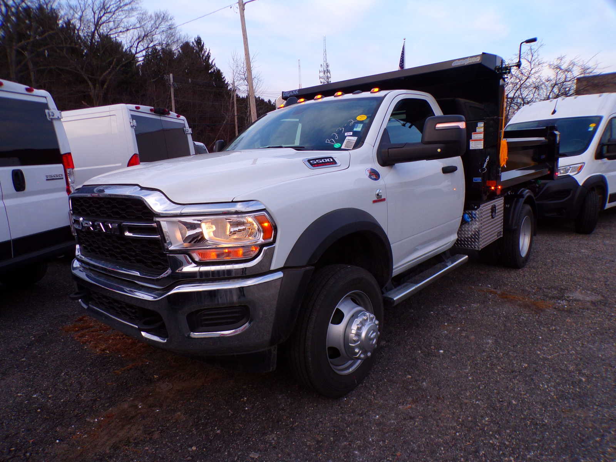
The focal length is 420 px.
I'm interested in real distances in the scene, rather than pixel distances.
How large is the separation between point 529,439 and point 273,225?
1.78 m

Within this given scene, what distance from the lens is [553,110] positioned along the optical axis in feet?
27.3

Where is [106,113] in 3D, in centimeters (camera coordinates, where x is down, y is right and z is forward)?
(-171, -293, 607)

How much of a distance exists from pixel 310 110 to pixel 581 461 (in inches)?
116

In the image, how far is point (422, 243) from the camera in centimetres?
354

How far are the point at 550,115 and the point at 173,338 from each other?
8722 mm

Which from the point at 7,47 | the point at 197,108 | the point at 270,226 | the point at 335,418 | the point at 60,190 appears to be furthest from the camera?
the point at 197,108

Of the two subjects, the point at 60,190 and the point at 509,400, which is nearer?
the point at 509,400

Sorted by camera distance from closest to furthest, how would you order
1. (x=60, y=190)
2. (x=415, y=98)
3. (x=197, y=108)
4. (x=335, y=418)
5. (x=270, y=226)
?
1. (x=270, y=226)
2. (x=335, y=418)
3. (x=415, y=98)
4. (x=60, y=190)
5. (x=197, y=108)

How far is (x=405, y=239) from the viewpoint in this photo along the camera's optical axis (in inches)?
128

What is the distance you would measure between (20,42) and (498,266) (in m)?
27.0

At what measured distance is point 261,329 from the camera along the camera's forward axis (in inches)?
82.0

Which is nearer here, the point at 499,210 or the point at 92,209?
the point at 92,209

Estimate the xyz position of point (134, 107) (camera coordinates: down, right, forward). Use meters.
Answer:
(-1.82, -2.57, 6.17)

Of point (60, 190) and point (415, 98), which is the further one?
point (60, 190)

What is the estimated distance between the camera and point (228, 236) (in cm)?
203

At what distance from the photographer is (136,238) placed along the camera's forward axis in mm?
2143

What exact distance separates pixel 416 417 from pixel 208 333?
132cm

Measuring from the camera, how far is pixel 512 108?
20125 millimetres

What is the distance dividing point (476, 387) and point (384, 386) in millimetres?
593

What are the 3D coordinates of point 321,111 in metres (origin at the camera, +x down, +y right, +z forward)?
(-0.98, 0.11, 3.43)

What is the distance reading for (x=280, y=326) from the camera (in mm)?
2133

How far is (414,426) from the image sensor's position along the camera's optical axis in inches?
93.3
